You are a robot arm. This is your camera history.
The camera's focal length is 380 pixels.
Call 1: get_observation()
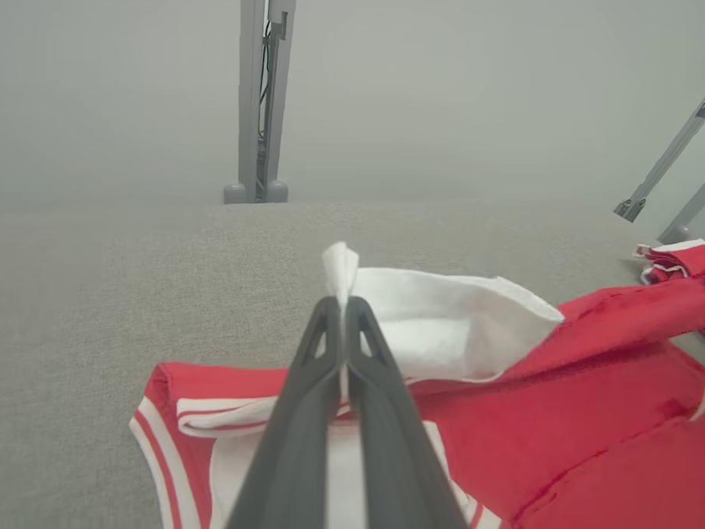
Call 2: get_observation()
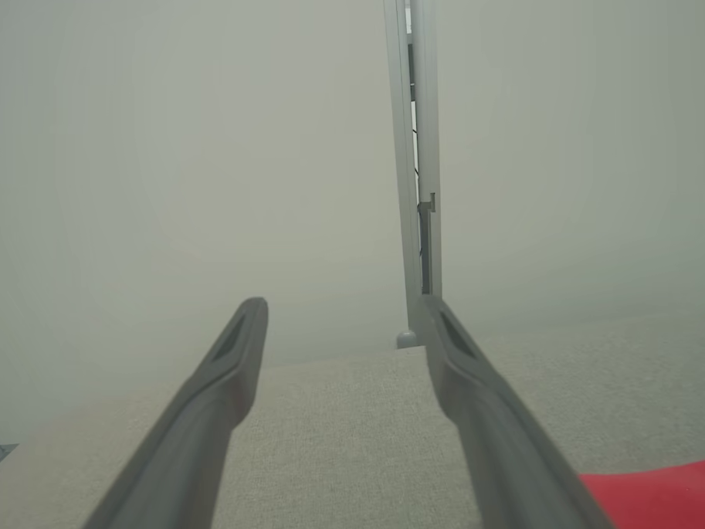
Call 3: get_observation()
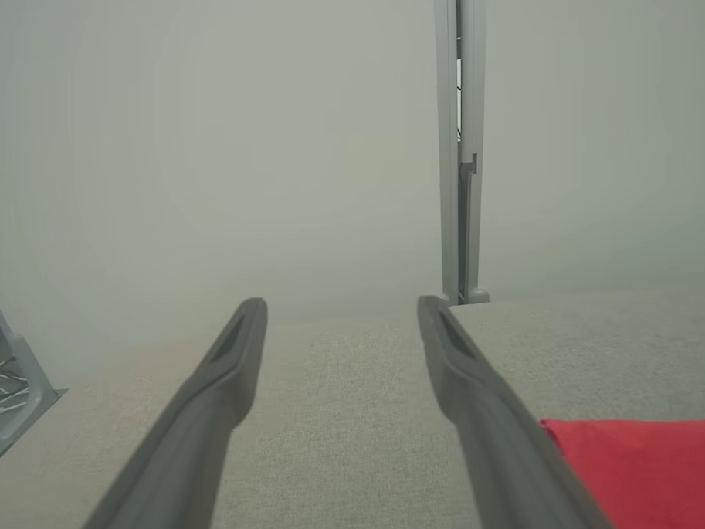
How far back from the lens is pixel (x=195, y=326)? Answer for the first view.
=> I'd estimate 255 millimeters.
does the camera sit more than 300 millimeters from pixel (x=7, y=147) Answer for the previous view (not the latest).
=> yep
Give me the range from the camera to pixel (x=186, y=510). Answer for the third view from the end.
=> About 169 millimeters.
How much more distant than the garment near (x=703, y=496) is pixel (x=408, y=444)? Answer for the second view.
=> Around 111 millimeters deeper.
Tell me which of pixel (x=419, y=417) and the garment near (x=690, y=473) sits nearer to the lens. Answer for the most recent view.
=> Closer: the garment near (x=690, y=473)
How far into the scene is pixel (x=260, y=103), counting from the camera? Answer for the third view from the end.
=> Approximately 617 millimeters.
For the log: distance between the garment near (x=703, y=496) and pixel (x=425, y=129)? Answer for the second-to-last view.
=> ~595 millimeters
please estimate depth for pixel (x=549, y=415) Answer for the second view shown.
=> About 311 millimeters from the camera.
